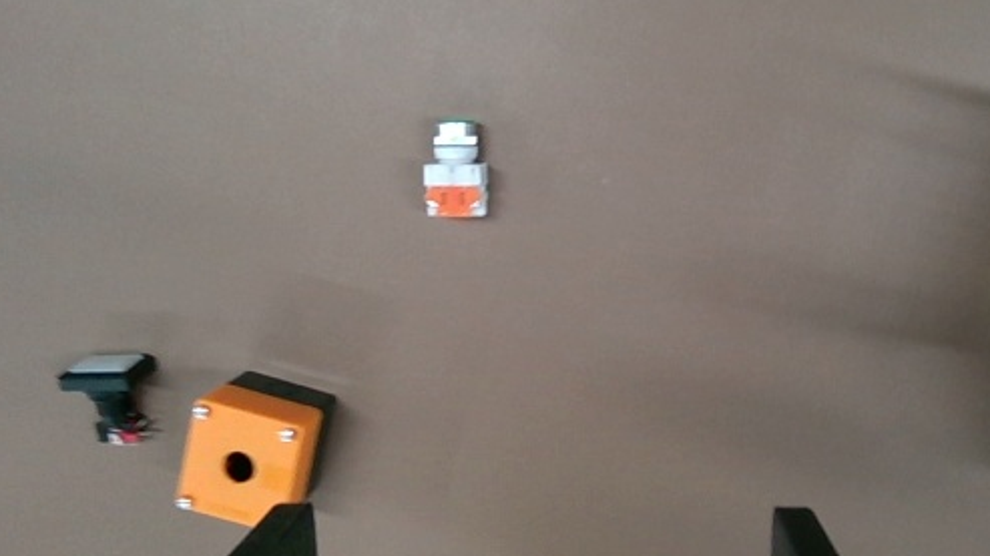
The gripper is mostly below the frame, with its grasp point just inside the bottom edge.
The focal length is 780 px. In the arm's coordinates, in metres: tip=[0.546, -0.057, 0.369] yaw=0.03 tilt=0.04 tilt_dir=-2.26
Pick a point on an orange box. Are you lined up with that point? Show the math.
Orange box: at (254, 440)
Spot straight below the gripper: (592, 283)
Error right in the image ≈ -0.219 m
Error up in the image ≈ -0.090 m
Image right, in the arm's axes = (cos(yaw), sin(yaw)) = (cos(0.03), sin(0.03)) = (1.000, 0.030)
Image up, in the arm's axes = (-sin(yaw), cos(yaw)) = (-0.030, 1.000)
Move = error right × image right + error up × image up = -0.219 × (1.000, 0.030) + (-0.090) × (-0.030, 1.000) = (-0.216, -0.097) m
New position = tip + move = (0.546, -0.057) + (-0.216, -0.097) = (0.330, -0.154) m
Length of the move = √((-0.216)² + (-0.097)²) = 0.237 m
Lined up (within 0.02 m)? 0.237 ≥ 0.02, so no
